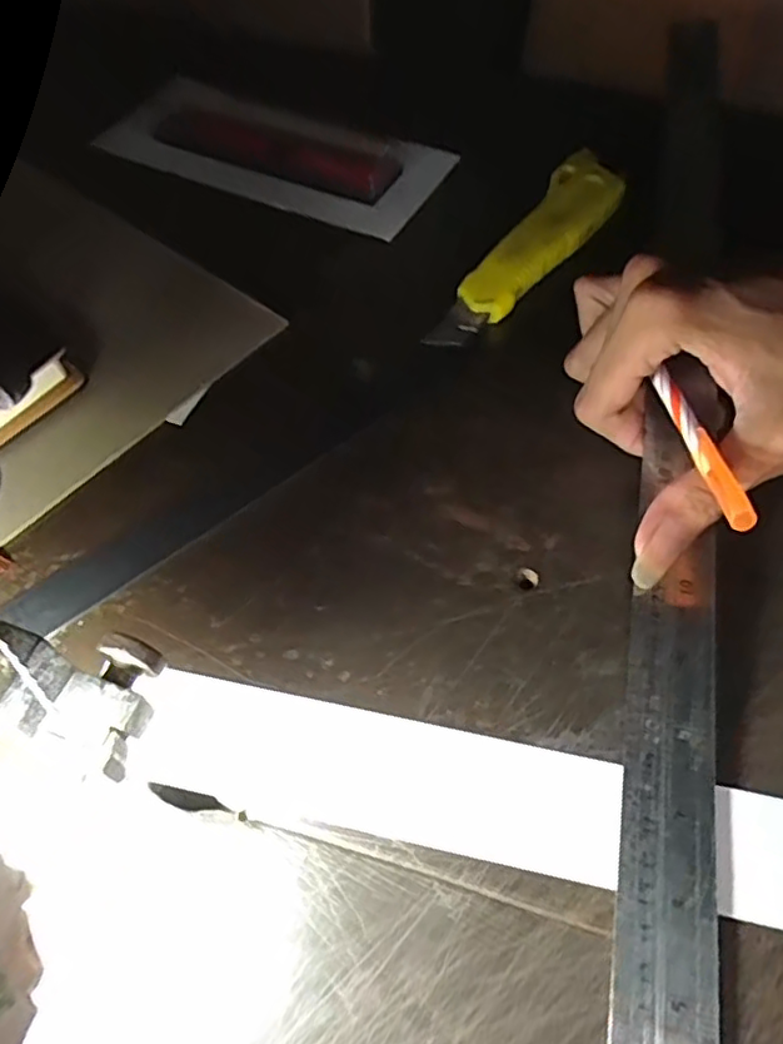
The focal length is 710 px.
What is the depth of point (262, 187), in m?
0.429
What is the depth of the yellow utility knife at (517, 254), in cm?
36.7
